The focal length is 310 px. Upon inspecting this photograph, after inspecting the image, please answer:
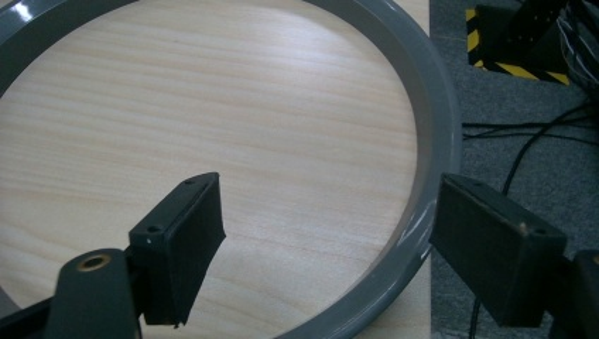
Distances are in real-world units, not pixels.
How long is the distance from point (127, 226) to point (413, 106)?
155 mm

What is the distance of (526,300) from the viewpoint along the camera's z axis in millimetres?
66

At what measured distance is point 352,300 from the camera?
0.112m

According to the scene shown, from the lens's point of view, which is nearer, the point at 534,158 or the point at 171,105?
the point at 171,105

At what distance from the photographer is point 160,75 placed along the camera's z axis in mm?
178

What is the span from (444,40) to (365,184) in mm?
1223

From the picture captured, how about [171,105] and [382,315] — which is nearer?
[382,315]

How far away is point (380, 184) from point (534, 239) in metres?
0.089

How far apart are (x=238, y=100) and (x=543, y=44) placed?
1380 millimetres

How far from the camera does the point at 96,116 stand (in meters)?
0.164

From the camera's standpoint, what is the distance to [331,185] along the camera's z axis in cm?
14.9

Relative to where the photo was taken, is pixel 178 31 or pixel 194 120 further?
pixel 178 31

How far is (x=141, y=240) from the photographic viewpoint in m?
0.063

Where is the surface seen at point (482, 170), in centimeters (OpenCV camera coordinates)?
(53.8, 0.1, 89.7)

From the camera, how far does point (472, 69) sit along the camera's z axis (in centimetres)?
107.9

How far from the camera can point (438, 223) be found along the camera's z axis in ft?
0.300

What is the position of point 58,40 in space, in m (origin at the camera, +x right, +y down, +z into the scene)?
(-0.148, -0.080, 0.188)

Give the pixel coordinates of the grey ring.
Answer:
[431, 141]
